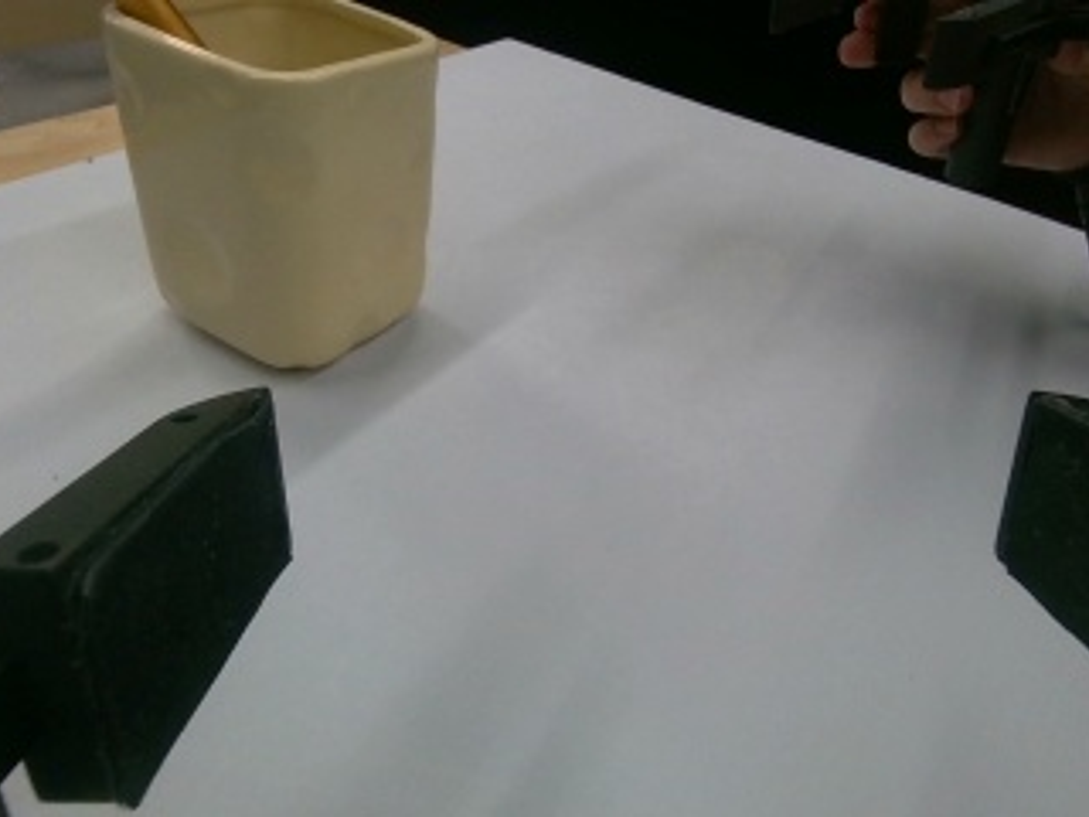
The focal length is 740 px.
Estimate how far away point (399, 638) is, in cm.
20.5
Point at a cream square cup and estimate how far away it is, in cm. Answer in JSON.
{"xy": [277, 117], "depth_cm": 21.0}
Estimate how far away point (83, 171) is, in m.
0.366
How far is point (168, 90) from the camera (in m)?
0.219
